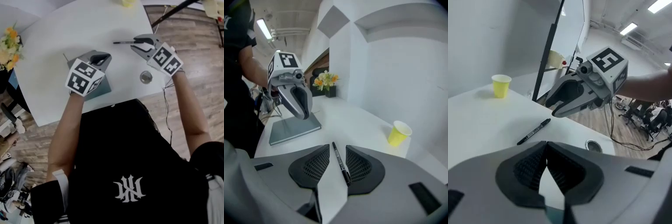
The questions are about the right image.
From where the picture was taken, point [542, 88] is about 164.2cm away.
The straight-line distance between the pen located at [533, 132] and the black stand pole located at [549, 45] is 51.8cm.
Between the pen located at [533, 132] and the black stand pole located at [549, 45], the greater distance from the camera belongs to the black stand pole.
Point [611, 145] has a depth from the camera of 31.4cm.
